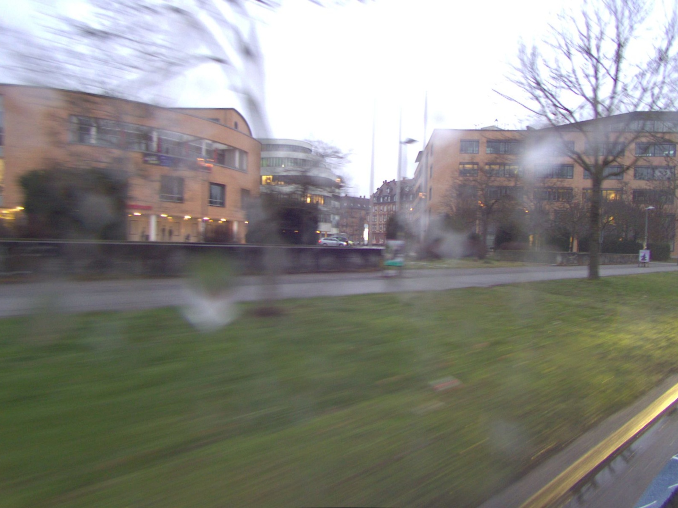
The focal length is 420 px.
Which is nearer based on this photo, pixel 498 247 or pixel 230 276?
pixel 230 276

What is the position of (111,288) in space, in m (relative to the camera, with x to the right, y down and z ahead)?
(-4.68, 0.69, 8.77)

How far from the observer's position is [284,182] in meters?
19.8

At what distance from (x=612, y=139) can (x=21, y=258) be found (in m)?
17.0

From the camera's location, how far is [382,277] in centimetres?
1333

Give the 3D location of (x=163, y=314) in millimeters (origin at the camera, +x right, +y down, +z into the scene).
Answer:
(-2456, 813, 5954)

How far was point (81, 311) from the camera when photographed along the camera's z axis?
587cm

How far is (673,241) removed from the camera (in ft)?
171

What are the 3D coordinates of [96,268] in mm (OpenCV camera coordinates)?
(-5994, 344, 10555)

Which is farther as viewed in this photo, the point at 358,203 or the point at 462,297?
the point at 358,203

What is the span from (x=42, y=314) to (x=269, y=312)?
295 cm

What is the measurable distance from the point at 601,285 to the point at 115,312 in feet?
45.1

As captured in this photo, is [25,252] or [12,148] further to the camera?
[12,148]

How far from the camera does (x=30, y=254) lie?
9666 mm

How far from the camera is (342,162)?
19.9m

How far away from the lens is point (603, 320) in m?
7.54

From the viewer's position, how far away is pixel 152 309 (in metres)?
6.25

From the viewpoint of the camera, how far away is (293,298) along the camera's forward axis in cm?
791

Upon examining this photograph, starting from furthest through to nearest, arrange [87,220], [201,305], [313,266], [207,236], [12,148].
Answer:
[12,148] > [207,236] > [87,220] > [313,266] > [201,305]

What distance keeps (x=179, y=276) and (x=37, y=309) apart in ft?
16.4

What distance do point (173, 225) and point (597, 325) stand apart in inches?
1712

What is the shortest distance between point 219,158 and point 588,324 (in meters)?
48.9

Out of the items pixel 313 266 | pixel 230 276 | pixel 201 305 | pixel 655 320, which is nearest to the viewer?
pixel 201 305
